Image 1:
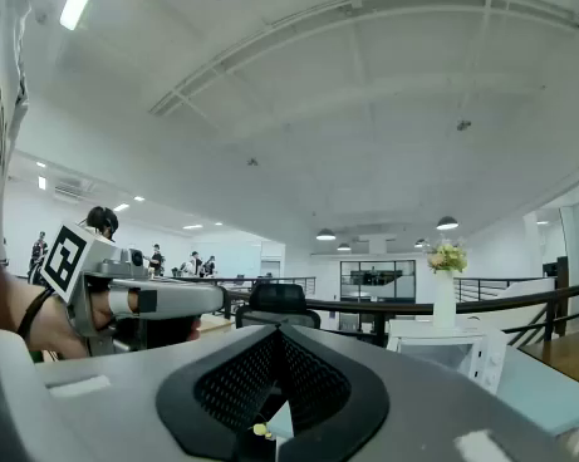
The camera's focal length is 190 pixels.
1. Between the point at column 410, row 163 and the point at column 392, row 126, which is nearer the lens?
The point at column 392, row 126 is the nearer one.
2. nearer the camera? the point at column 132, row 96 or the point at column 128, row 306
I'd say the point at column 128, row 306.
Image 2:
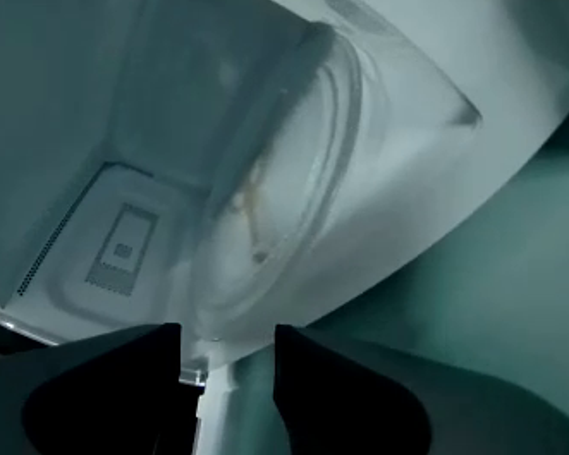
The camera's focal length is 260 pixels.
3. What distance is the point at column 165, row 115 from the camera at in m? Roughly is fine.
Roughly 0.3 m.
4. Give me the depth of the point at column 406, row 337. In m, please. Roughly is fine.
Depth: 0.1 m.
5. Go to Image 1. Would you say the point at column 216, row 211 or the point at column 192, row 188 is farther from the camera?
That's the point at column 216, row 211.
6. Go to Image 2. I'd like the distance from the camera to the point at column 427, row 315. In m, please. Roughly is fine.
The camera is 0.1 m from the point at column 427, row 315.
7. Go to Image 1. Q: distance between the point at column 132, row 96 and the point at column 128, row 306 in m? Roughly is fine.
Close to 3.2 m.
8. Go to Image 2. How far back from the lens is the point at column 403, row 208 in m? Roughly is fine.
It's about 0.1 m away.
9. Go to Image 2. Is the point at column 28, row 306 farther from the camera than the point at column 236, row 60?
nope
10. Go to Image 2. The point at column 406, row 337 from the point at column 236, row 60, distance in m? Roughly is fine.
Around 0.3 m.
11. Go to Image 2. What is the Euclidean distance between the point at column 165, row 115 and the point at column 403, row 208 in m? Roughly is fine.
Roughly 0.3 m.
